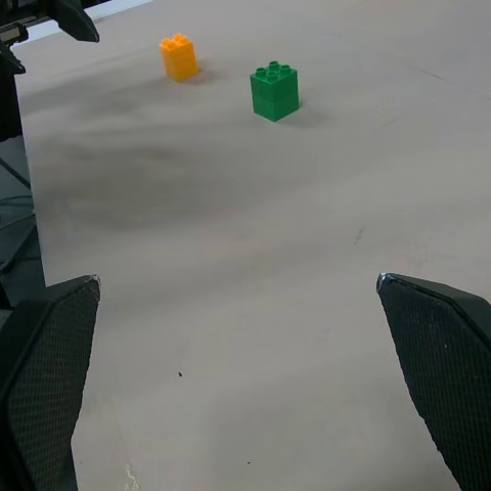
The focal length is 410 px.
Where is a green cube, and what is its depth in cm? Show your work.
Pixel: (274, 91)
Opposite edges: (272, 62), (277, 120)
Size in pixels = √((277 − 272)² + (120 − 62)²) = 58 px
Physical size ≈ 5.0 cm
Distance = focal length × physical size / size in pixels = 410 × 5.0 / 58 = 35.3 cm
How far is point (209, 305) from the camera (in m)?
0.227
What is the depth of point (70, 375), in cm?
7.9
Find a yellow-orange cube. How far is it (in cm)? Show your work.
Pixel: (179, 57)
Opposite edges: (162, 61), (194, 53)
Size in pixels = √((194 − 162)² + (61 − 53)²) = 33 px
Physical size ≈ 3.9 cm
Distance = focal length × physical size / size in pixels = 410 × 3.9 / 33 = 48.5 cm
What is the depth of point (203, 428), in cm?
18.0
